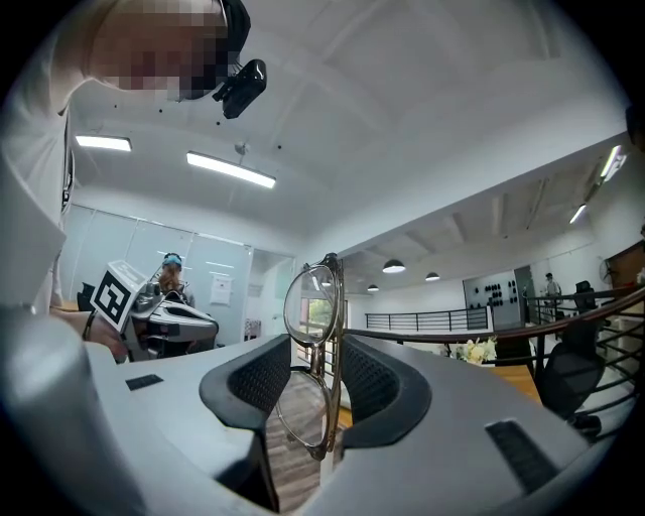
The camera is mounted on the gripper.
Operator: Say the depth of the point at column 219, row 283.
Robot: It's 2.42 m away.
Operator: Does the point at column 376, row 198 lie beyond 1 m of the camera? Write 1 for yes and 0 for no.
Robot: 1
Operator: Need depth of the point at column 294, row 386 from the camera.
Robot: Depth: 2.06 m.
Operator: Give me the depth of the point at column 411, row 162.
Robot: 1.65 m from the camera.
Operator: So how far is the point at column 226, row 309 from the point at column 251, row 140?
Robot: Close to 3.02 m.
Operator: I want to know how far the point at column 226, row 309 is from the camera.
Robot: It's roughly 2.38 m from the lens.
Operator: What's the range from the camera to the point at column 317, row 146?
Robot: It's about 2.34 m away.
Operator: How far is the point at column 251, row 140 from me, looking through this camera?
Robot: That's 2.13 m.
